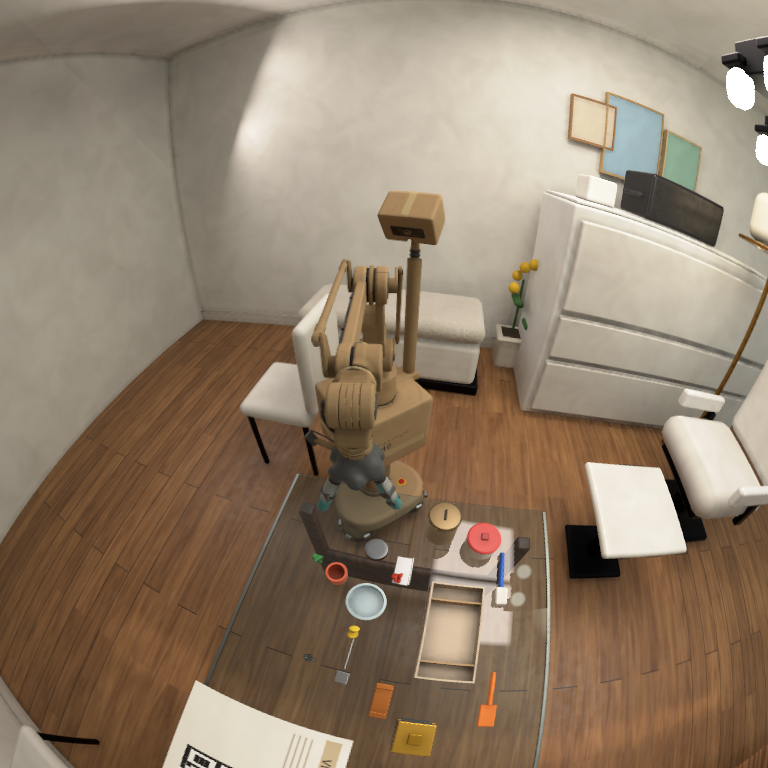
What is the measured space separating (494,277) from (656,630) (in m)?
3.020

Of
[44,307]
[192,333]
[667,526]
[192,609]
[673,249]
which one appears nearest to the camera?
[667,526]

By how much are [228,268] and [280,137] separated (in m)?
1.589

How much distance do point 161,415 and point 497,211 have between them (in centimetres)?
338.4

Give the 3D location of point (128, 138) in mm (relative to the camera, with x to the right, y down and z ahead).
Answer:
(-2484, -2386, 1856)

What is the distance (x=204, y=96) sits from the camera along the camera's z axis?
2.063 metres

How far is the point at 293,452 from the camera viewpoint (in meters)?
2.160

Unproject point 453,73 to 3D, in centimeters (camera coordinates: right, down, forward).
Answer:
(55.5, -248.2, 175.5)

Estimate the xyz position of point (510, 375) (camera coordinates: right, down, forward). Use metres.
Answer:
(1.163, -0.078, 2.874)

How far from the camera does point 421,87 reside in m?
1.888

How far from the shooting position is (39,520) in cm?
137.9

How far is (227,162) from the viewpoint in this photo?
8.305 feet

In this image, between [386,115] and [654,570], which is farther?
[386,115]

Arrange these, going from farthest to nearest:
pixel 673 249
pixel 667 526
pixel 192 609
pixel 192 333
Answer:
pixel 192 333
pixel 673 249
pixel 192 609
pixel 667 526

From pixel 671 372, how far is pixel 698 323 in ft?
1.498

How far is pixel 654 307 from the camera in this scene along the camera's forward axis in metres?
1.652

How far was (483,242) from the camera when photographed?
2634mm

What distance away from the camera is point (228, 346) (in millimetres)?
3255

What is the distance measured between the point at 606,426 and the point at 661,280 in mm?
1306

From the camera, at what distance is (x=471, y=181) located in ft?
7.632

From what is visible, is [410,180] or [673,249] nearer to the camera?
[673,249]

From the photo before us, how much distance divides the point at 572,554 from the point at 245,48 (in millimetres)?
4777

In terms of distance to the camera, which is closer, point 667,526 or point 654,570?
point 667,526
